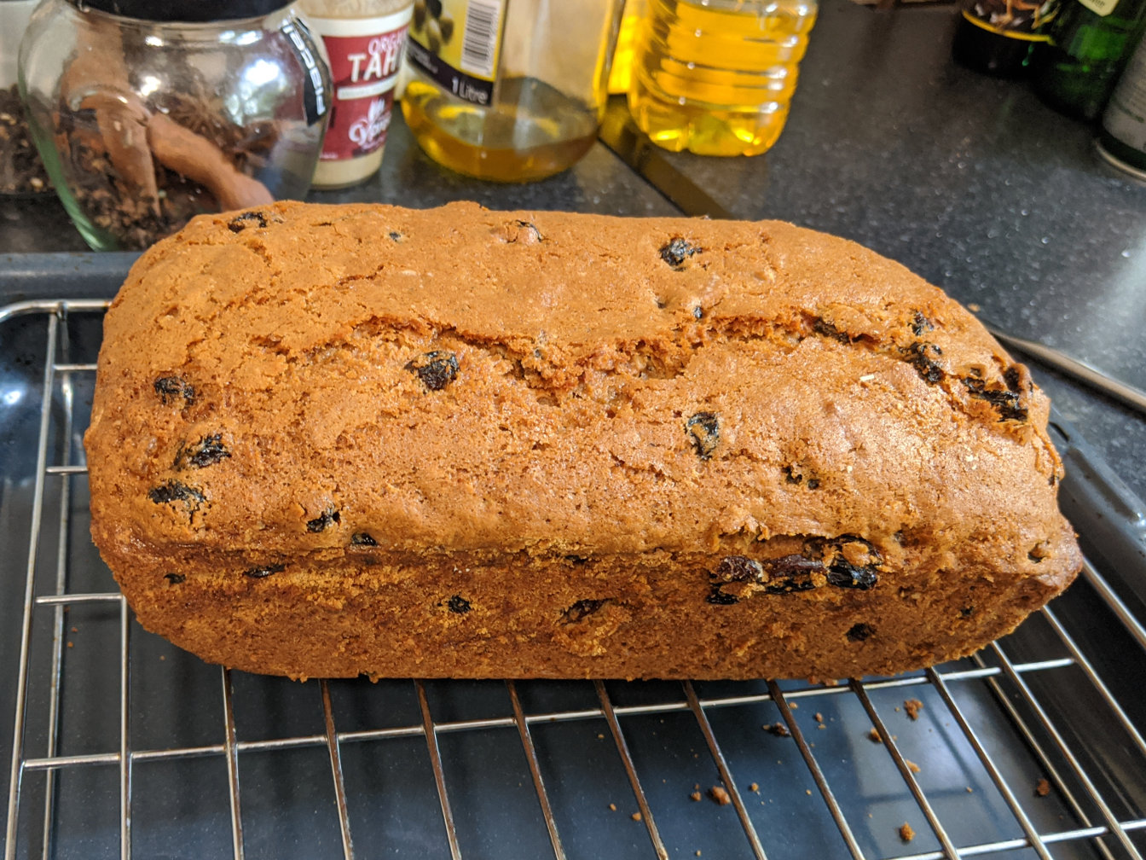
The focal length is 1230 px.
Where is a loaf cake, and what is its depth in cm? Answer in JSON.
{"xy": [559, 450], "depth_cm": 27.0}
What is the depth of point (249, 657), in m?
0.294
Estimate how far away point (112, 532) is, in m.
0.262
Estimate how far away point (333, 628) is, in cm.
28.8
